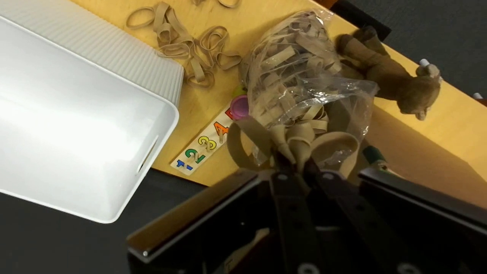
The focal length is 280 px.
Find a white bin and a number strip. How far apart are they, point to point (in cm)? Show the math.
White bin: at (125, 56), depth ≈ 39.3 cm
Number strip: at (206, 142), depth ≈ 59.0 cm
Gap in the image plane ≈ 15.2 cm
Depth gap = 59.0 - 39.3 = 19.7 cm
Straight-line distance = √(gap in the image plane² + depth gap²) = √(15.2² + 19.7²) = 24.9 cm
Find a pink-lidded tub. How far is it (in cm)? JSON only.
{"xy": [240, 107], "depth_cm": 49.7}
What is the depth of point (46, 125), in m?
0.549
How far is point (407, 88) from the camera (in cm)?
36.5
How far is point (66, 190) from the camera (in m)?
0.501
